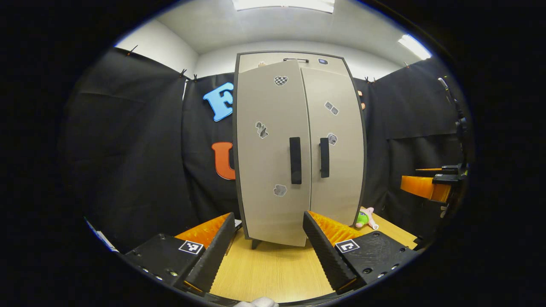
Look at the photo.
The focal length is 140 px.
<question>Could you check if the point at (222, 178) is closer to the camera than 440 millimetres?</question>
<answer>Nope</answer>
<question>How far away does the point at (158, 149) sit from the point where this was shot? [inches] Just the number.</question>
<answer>28.4</answer>
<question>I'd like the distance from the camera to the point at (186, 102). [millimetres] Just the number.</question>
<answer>931</answer>
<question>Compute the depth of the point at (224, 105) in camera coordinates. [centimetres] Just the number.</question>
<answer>96.1</answer>
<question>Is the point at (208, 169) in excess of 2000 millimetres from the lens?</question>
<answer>Nope</answer>
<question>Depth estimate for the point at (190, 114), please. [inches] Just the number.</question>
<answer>37.3</answer>
